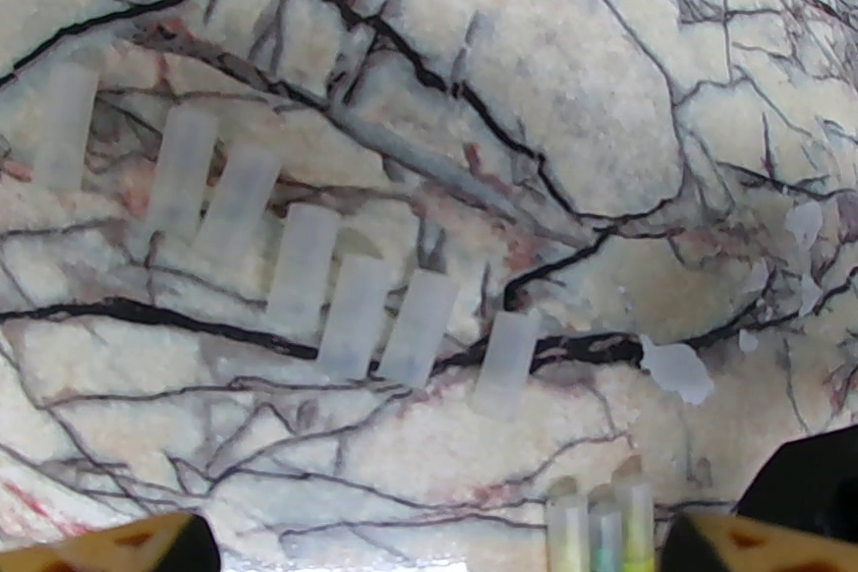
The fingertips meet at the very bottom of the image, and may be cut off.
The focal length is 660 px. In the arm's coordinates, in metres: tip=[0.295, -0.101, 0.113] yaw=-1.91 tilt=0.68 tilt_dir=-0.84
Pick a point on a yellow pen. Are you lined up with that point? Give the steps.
Yellow pen: pixel (567, 511)
Spot straight below the gripper: (280, 415)
Error right in the image ≈ 0.100 m
Error up in the image ≈ -0.043 m
Image right, in the arm's axes = (cos(yaw), sin(yaw)) = (cos(-1.91), sin(-1.91)) = (-0.333, -0.943)
Image up, in the arm's axes = (-sin(yaw), cos(yaw)) = (0.943, -0.333)
Move = error right × image right + error up × image up = 0.100 × (-0.333, -0.943) + (-0.043) × (0.943, -0.333) = (-0.074, -0.080) m
New position = tip + move = (0.295, -0.101) + (-0.074, -0.080) = (0.221, -0.181) m
Distance to move = √((-0.074)² + (-0.080)²) = 0.109 m
Lined up (within 0.02 m)? 0.109 ≥ 0.02, so no
